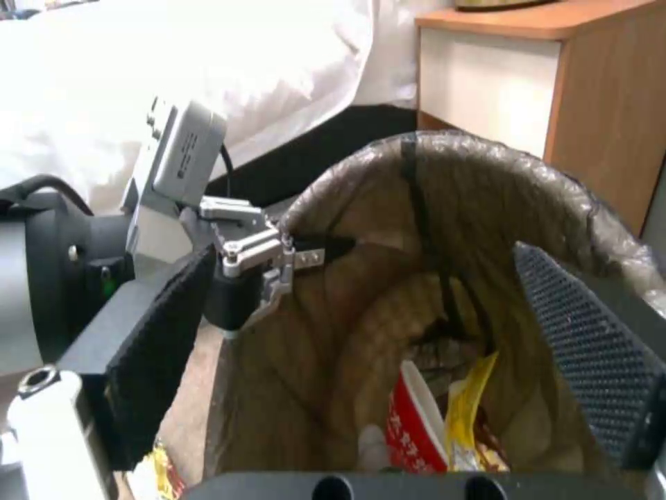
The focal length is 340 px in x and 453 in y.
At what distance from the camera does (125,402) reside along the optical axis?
0.073m

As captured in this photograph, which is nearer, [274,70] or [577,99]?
[577,99]

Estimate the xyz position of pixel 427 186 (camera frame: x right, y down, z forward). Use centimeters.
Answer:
(6.6, -3.4, 23.8)

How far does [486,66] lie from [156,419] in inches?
26.53

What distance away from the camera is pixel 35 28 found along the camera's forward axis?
23.94 inches

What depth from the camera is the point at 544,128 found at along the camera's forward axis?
528mm

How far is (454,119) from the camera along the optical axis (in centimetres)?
72.6

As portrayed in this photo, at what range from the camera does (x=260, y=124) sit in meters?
0.703

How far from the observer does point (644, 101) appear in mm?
553

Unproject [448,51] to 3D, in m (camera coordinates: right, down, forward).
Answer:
(0.237, -0.305, 0.687)

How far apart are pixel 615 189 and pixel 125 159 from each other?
932 mm

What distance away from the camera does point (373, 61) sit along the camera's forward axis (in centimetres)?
75.6

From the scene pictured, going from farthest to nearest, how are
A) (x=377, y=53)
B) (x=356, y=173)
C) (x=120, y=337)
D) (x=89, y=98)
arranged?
(x=377, y=53), (x=89, y=98), (x=356, y=173), (x=120, y=337)

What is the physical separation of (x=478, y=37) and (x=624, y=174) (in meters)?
0.323

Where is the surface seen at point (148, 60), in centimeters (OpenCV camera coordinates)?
(-34.6, -26.6, 62.7)

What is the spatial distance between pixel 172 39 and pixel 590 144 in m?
0.747

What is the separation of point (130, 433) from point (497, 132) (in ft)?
2.217

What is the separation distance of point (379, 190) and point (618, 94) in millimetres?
524

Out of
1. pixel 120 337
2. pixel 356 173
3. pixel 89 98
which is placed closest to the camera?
pixel 120 337

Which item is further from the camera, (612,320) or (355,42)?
(355,42)

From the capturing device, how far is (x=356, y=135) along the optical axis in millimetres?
815

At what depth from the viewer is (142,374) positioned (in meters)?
0.079

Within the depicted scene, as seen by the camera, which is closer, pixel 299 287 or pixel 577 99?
pixel 299 287
